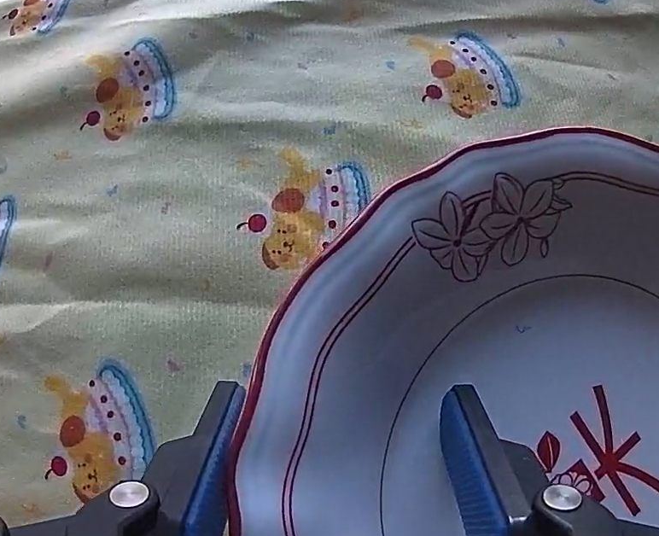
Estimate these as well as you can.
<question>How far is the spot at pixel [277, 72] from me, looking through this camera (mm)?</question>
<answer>168</answer>
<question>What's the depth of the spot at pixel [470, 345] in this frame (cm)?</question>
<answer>12.6</answer>
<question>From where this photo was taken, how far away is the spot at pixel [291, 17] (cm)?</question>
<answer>17.5</answer>
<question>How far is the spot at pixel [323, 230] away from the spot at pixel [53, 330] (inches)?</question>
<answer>3.4</answer>
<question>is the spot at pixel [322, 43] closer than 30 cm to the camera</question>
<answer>Yes.</answer>
